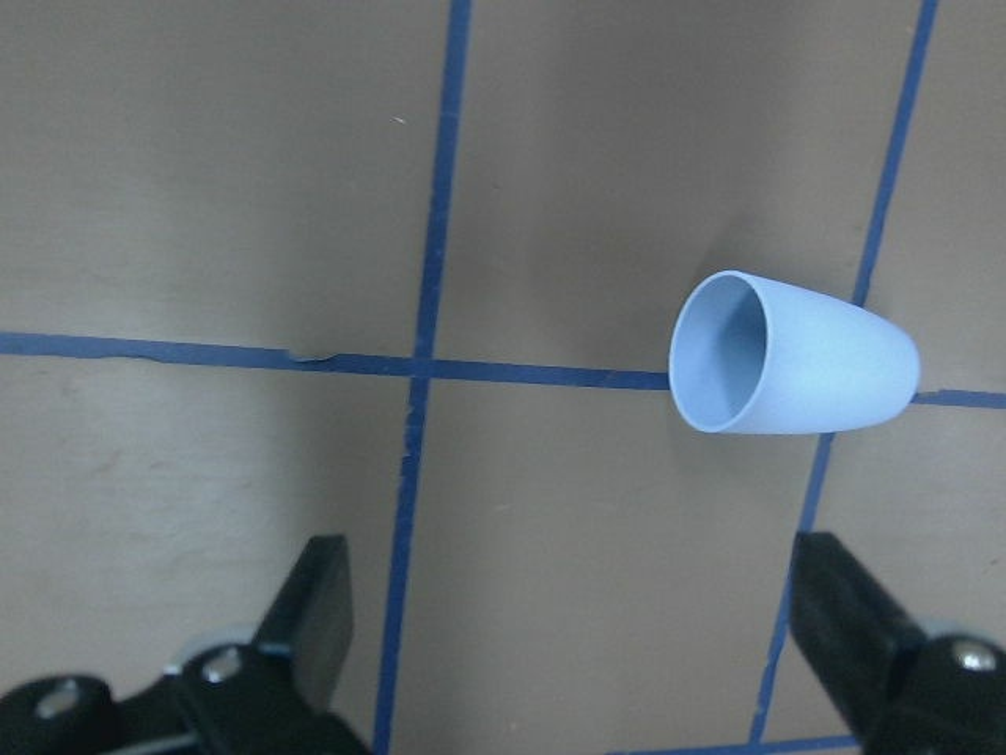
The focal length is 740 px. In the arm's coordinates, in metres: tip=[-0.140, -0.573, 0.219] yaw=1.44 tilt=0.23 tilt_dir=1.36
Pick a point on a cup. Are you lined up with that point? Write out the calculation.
Cup: at (774, 357)
Going straight down, the gripper lands at: (447, 358)
Gap right in the picture ≈ 0.132 m
Gap up in the picture ≈ 0.007 m
Picture right, in the arm's axes = (cos(yaw), sin(yaw)) = (cos(1.44), sin(1.44)) = (0.130, 0.991)
Picture up, in the arm's axes = (-sin(yaw), cos(yaw)) = (-0.991, 0.130)
Move = gap right × picture right + gap up × picture up = 0.132 × (0.130, 0.991) + 0.007 × (-0.991, 0.130) = (0.010, 0.132) m
Target = tip + move = (-0.140, -0.573) + (0.010, 0.132) = (-0.130, -0.441) m
Length of the move = √(0.010² + 0.132²) = 0.132 m
Lined up (within 0.02 m)? 0.132 ≥ 0.02, so no
